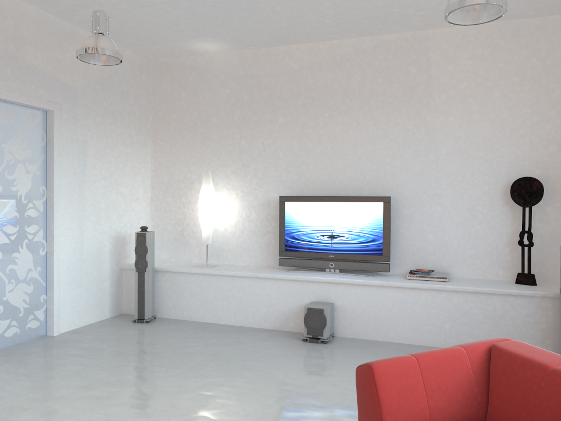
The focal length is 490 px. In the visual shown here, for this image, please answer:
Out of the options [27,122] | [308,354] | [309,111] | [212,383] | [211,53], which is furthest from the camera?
[211,53]

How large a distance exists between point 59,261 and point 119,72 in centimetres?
257

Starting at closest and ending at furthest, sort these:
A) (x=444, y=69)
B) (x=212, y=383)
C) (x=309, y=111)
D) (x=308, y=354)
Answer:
(x=212, y=383), (x=308, y=354), (x=444, y=69), (x=309, y=111)

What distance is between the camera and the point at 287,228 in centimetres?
600

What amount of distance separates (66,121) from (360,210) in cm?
351

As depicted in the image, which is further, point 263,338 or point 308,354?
point 263,338

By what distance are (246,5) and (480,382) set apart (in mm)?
4110

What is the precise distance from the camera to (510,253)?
17.5 ft

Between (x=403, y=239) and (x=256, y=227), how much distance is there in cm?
189

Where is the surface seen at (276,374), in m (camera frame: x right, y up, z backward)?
(-0.04, -1.42, -4.21)

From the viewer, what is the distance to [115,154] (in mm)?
6261

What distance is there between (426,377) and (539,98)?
401 centimetres

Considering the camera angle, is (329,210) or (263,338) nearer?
(263,338)

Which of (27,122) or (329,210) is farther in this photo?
(329,210)

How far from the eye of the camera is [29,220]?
5141mm

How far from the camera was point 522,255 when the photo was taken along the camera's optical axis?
5110 millimetres

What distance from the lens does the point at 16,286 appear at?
500 centimetres

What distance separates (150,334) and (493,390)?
155 inches

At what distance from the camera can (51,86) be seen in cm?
528

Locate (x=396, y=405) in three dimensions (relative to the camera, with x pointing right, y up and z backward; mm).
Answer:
(564, -946, -2353)

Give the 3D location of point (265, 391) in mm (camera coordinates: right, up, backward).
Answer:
(-119, -1423, -3829)

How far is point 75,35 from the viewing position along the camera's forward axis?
560cm

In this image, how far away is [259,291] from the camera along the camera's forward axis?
18.9 feet
